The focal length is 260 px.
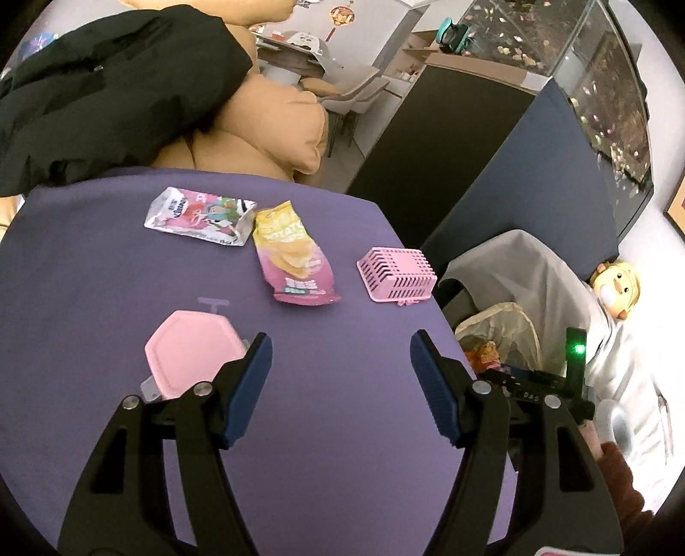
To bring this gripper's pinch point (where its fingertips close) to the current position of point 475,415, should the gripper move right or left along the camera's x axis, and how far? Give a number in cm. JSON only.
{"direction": "right", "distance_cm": 4.2}

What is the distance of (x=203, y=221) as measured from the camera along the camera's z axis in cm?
23.2

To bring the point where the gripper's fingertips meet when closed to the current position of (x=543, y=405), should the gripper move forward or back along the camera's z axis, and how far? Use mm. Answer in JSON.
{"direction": "back", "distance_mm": 72}

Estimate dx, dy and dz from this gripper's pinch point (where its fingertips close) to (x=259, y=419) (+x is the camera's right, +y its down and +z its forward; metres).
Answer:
(-0.052, 0.060, 0.015)

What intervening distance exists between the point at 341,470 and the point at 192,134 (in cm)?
58.8

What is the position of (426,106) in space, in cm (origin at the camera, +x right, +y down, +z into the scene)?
(21.8, -41.8, 54.0)

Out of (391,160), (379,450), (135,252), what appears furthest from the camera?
(391,160)

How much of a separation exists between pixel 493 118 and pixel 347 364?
0.451 metres

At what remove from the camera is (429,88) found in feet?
1.752

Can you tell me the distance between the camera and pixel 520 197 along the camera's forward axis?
0.399m

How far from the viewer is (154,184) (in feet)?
0.778

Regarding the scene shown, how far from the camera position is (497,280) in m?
0.462

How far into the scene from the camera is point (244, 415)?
0.074m

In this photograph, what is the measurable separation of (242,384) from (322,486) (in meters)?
0.113

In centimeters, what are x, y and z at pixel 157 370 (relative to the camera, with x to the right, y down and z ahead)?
(-9.8, 5.2, 10.9)

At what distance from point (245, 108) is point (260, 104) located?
0.116 ft

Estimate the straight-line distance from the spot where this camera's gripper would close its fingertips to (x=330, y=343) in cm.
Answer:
8.4

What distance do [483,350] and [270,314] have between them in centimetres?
34.8

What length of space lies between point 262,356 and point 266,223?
7.41 inches

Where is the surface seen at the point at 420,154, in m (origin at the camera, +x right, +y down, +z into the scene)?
(0.184, -0.271, 0.537)

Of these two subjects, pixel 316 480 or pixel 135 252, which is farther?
pixel 135 252

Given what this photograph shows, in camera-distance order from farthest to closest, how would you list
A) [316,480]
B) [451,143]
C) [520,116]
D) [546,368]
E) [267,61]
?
[267,61], [451,143], [546,368], [520,116], [316,480]

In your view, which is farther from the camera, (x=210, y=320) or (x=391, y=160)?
(x=391, y=160)

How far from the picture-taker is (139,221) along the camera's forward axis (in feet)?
0.661

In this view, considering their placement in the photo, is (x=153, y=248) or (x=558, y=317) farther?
(x=558, y=317)

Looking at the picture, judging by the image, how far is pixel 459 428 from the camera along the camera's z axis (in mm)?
61

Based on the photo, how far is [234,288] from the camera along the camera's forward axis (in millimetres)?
208
